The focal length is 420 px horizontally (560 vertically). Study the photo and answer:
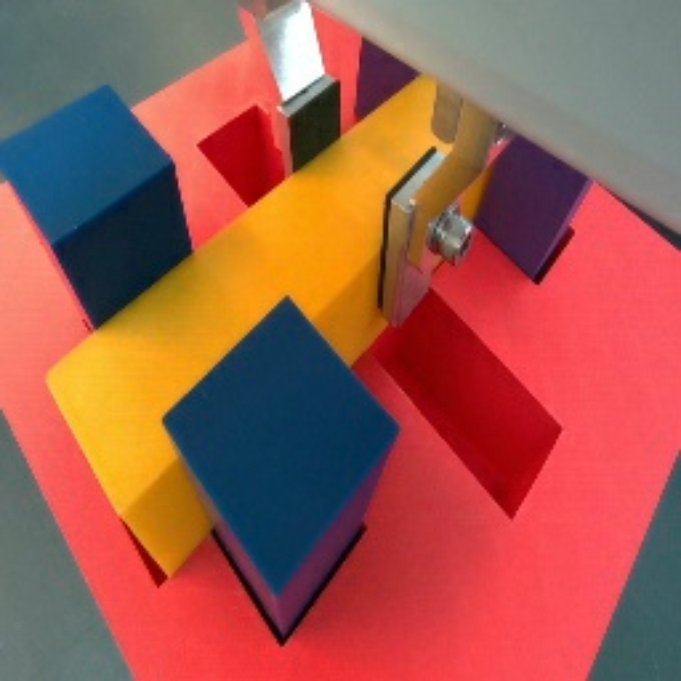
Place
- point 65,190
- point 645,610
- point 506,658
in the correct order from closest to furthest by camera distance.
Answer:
point 65,190
point 506,658
point 645,610

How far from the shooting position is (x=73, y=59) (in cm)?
27.5

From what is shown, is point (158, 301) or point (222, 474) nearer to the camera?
point (222, 474)

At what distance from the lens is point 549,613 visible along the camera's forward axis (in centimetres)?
11.8

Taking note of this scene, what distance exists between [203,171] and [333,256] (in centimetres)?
8.5

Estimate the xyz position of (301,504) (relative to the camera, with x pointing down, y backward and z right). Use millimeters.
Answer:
(20, -68, -5)

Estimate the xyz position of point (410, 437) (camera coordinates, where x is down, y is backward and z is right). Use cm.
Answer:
(2.4, -13.5, 2.5)

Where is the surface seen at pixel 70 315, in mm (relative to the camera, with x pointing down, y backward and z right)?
(-6, -141, -90)

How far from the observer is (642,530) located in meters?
0.130

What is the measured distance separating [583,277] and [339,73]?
133 mm

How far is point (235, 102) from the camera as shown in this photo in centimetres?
19.2

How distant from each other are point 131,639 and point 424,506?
0.085 metres

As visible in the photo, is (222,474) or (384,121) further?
(384,121)

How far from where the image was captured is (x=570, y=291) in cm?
16.6

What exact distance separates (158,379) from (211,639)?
0.179 feet

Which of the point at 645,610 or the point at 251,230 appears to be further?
the point at 645,610

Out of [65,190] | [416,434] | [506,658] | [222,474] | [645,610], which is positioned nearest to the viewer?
[222,474]

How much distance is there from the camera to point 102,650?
15.1 cm

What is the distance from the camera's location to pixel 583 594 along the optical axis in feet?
0.396

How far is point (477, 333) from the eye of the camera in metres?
0.154

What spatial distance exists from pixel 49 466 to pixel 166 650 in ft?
0.177

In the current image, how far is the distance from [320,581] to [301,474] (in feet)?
0.145

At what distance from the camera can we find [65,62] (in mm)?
273
